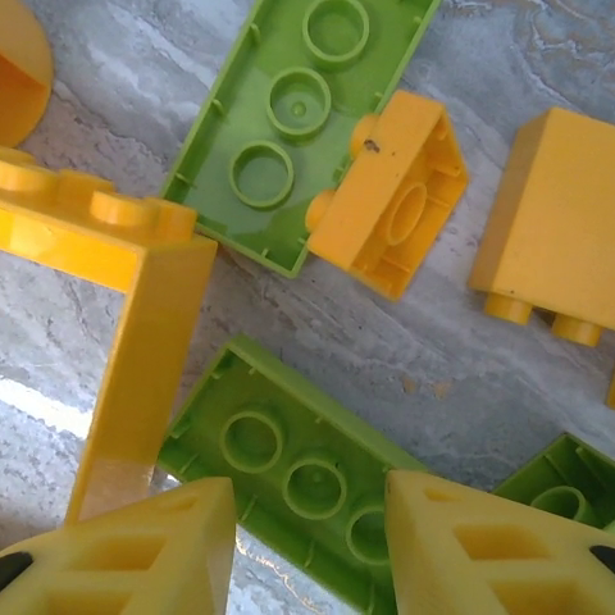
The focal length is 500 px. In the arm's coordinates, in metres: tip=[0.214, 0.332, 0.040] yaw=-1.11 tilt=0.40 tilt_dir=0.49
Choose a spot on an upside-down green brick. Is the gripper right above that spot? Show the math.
Upside-down green brick: pixel (277, 449)
Spot straight below the gripper: (309, 481)
Error right in the picture ≈ -0.007 m
Error up in the picture ≈ 0.007 m
Picture right, in the arm's axes = (cos(yaw), sin(yaw)) = (cos(-1.11), sin(-1.11)) = (0.445, -0.896)
Picture up, in the arm's axes = (-sin(yaw), cos(yaw)) = (0.896, 0.445)
Move = error right × picture right + error up × picture up = -0.007 × (0.445, -0.896) + 0.007 × (0.896, 0.445) = (0.003, 0.009) m
Target = tip + move = (0.214, 0.332) + (0.003, 0.009) = (0.217, 0.341) m
Length of the move = √(0.003² + 0.009²) = 0.009 m
Lined up (within 0.02 m)? 0.009 < 0.02, so yes
